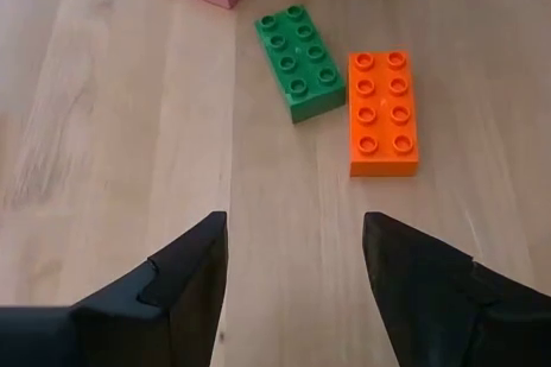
Next: overall length of the orange. Answer in a sentence. Answer: It's 6.6 centimeters long.
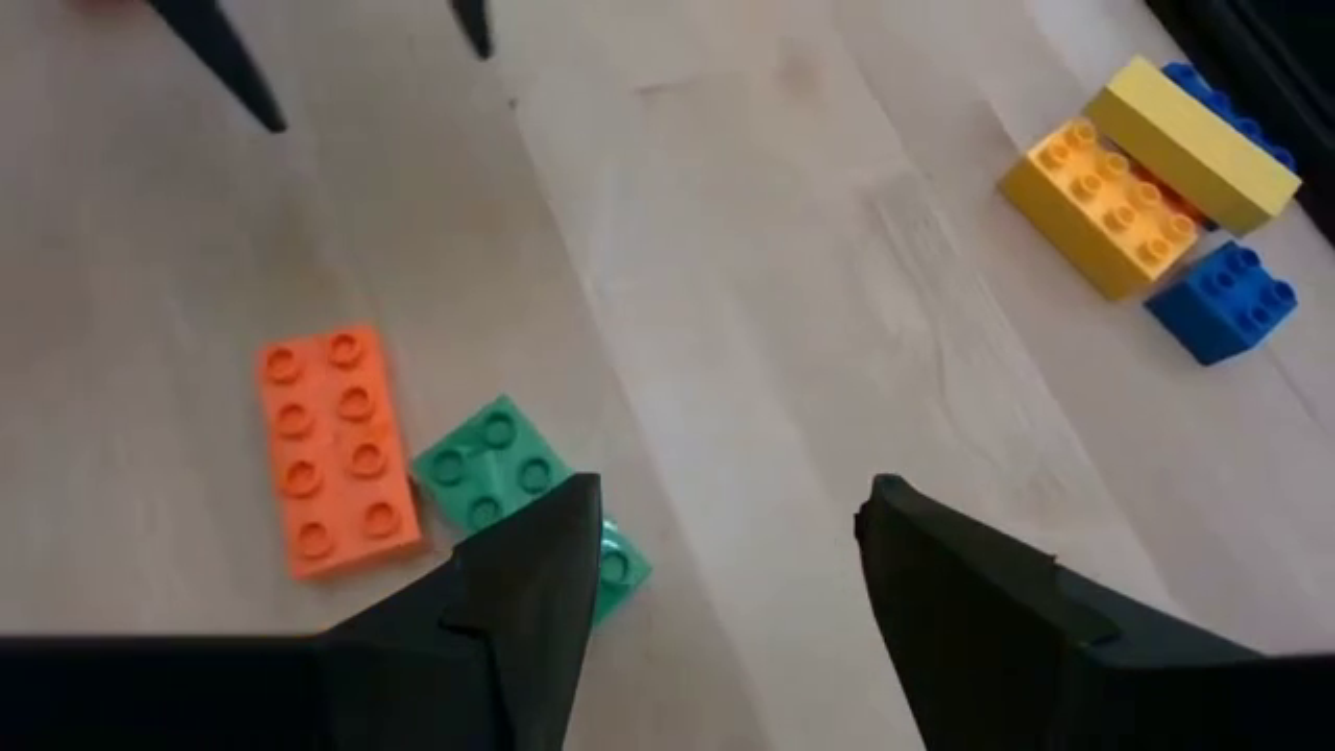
Next: overall length of the orange block @ (332, 451). Answer in a sentence. Answer: It's 6.4 centimeters long.
